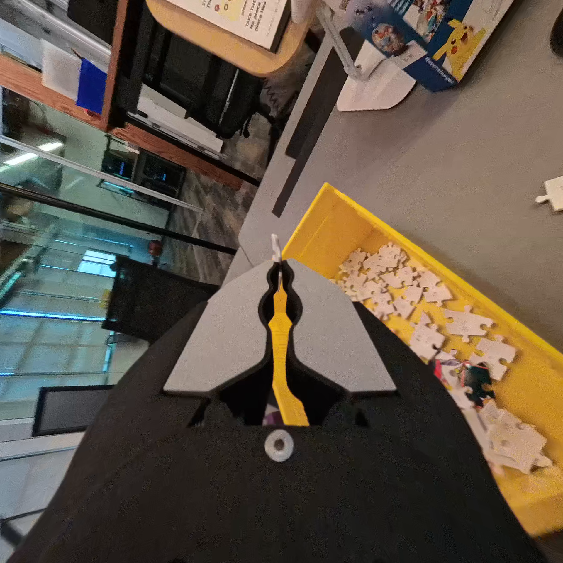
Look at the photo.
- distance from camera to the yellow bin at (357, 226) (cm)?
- ~31.5 cm
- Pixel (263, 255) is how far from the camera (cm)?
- ~58.3 cm
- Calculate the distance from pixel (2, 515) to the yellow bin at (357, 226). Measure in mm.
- ~5140 mm
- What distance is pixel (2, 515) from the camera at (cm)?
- ~282.9 cm
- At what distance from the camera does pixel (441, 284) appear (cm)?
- ~24.4 cm
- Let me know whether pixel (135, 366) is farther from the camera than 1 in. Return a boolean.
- true
